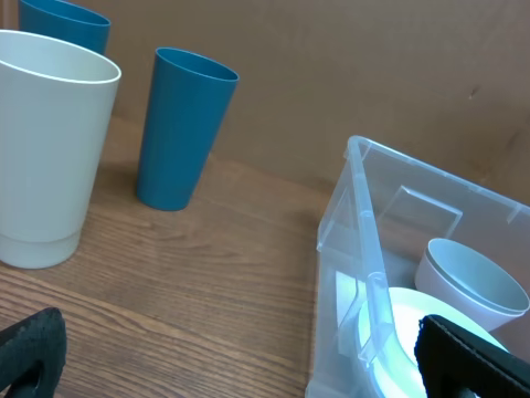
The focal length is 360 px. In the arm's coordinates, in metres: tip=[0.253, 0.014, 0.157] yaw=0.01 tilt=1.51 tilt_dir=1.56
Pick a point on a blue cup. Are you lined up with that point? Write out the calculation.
Blue cup: pixel (192, 87)
Spot straight below the gripper: below the picture
Offset right in the picture: about -0.048 m
Offset up in the picture: about 0.281 m
Picture right, in the arm's axes = (cos(yaw), sin(yaw)) = (cos(0.01), sin(0.01)) = (1.000, 0.010)
Picture up, in the arm's axes = (-sin(yaw), cos(yaw)) = (-0.010, 1.000)
Move = offset right * picture right + offset up * picture up = -0.048 * (1.000, 0.010) + 0.281 * (-0.010, 1.000) = (-0.051, 0.281) m
New position = tip + move = (0.253, 0.014) + (-0.051, 0.281) = (0.202, 0.295) m
Length of the move = sqrt((-0.051)^2 + 0.281^2) = 0.286 m
Lined up (within 0.02 m)? 0.286 >= 0.02, so no
